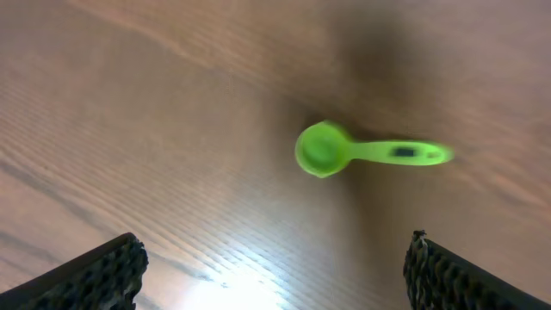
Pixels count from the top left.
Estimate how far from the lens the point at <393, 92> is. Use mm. Maybe 267 millimetres.
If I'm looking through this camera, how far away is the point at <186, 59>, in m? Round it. Roughly 0.28 metres.
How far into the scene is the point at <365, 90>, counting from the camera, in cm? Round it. Around 27 centimetres.
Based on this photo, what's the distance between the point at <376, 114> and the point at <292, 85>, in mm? My estimate is 85 millimetres.
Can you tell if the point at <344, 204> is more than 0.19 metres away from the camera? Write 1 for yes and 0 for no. 1
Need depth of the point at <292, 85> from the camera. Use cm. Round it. About 27 centimetres from the camera.
